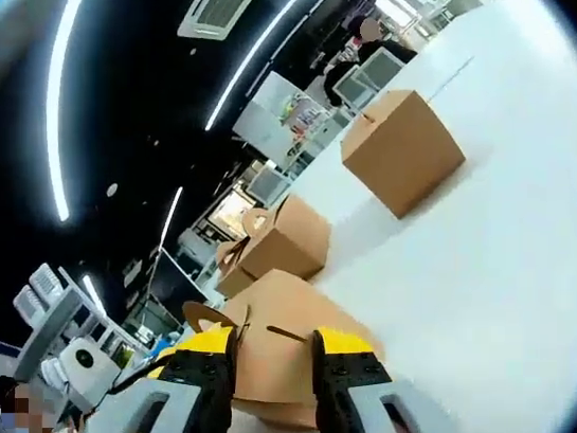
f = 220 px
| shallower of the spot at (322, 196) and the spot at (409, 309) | the spot at (409, 309) |
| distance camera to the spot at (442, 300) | 108 millimetres |
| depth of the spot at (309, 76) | 4744 millimetres |
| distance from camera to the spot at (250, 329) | 116 millimetres |
